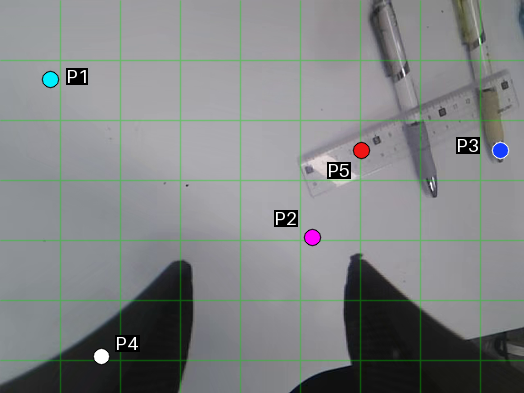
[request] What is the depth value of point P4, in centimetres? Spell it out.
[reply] Seven centimetres.
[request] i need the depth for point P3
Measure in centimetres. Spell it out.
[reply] Twenty-eight centimetres.
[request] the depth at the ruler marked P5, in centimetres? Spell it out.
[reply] Twenty-five centimetres.
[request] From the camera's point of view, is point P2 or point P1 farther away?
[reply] Point P2.
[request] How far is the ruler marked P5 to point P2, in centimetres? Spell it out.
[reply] Six centimetres.
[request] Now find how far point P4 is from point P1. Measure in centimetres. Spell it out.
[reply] Seventeen centimetres.
